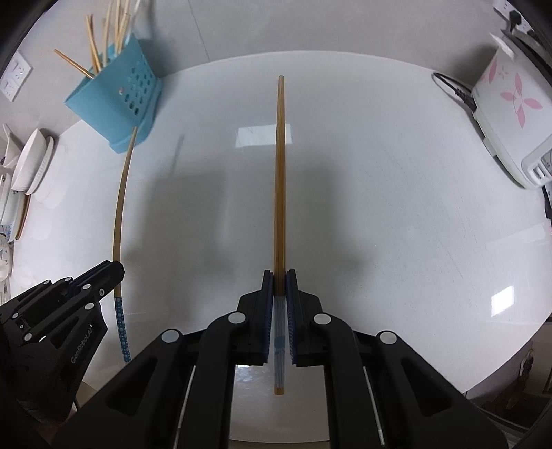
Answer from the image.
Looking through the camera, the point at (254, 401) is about 15.3 cm away.
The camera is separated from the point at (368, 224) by 19.4 cm.
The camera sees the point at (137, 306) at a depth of 18.2 cm.
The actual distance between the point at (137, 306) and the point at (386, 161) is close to 32.1 cm.
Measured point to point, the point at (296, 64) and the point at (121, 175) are 31.1 cm apart.
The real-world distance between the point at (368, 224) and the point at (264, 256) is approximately 10.5 cm.
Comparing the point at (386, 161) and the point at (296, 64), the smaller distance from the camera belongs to the point at (386, 161).
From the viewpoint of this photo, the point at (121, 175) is 22.9 cm away.
